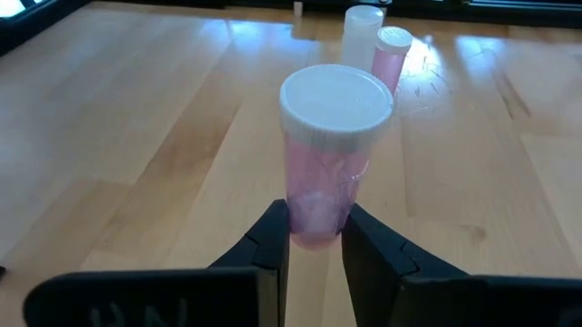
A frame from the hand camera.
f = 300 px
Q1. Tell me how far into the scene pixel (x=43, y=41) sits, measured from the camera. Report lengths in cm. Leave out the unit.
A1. 34.6

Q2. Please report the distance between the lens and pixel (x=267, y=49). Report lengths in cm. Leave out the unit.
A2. 33.2

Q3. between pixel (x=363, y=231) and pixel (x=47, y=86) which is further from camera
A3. pixel (x=47, y=86)

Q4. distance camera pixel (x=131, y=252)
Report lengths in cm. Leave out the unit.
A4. 17.5

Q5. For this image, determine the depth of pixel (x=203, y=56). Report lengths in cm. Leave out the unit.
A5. 32.2

